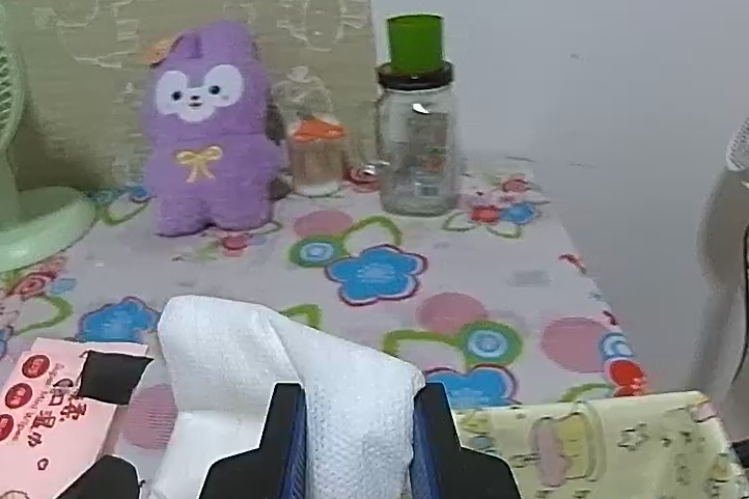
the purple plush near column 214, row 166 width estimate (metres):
0.12
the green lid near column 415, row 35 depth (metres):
0.55
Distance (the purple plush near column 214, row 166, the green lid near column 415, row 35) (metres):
0.23
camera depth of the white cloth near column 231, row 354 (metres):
0.14
